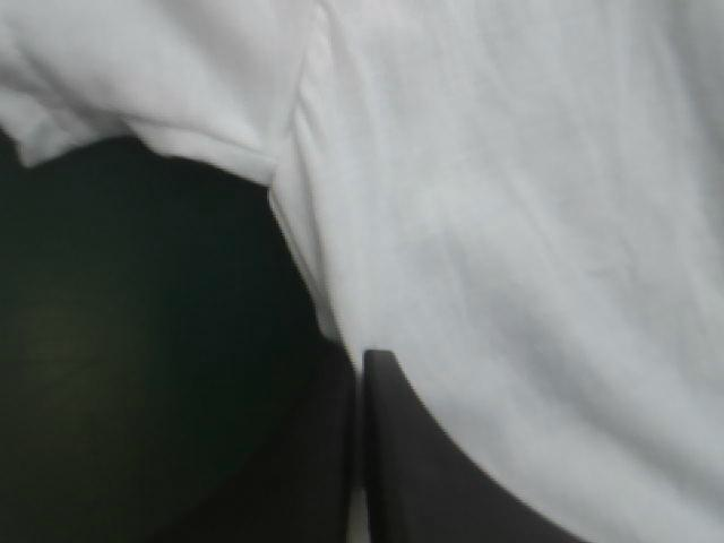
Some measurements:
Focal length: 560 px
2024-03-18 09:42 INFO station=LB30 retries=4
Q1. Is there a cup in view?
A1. No, there is no cup in view.

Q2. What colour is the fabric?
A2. The fabric is white.

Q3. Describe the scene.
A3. A piece of white fabric, which looks like a T-shirt, lies across a dark green surface. It has soft folds and a seam running down it. Dark gripper fingers reach in from the bottom edge, close to the fabric's edge.

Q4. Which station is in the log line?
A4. The station is LB30.

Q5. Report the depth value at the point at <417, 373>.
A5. Depth: 5.2 inches.

